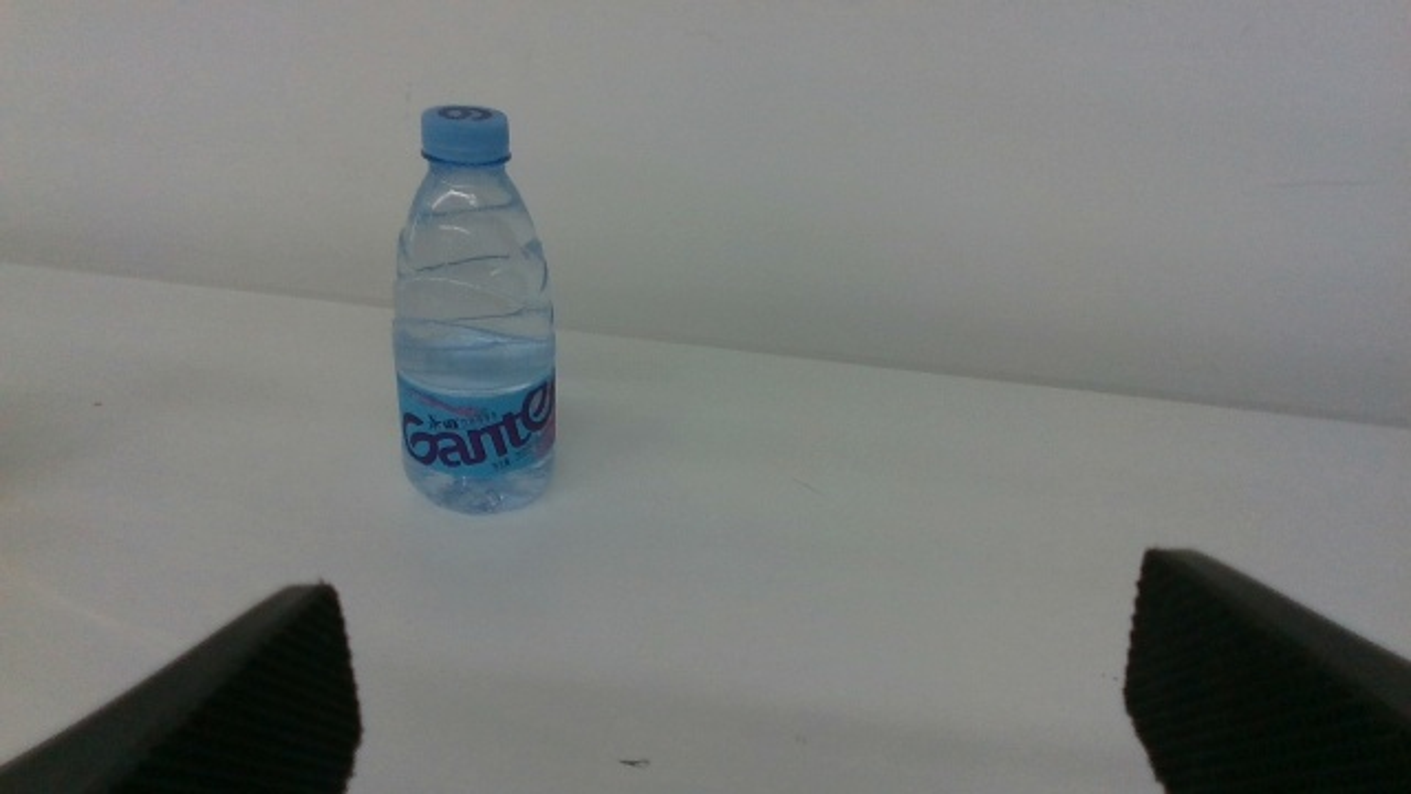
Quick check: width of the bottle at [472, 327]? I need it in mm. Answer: About 61 millimeters
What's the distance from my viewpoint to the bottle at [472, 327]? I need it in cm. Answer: About 38.5 centimeters
